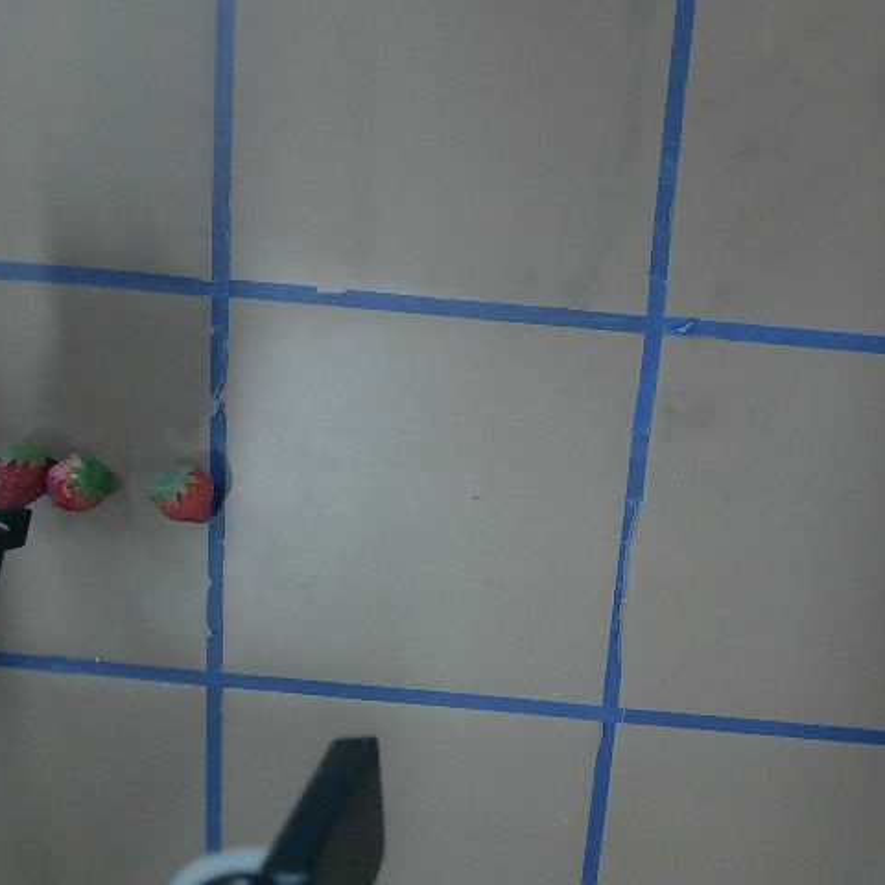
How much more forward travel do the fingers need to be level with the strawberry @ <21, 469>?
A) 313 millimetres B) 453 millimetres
A) 313 millimetres
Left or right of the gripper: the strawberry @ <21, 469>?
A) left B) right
A) left
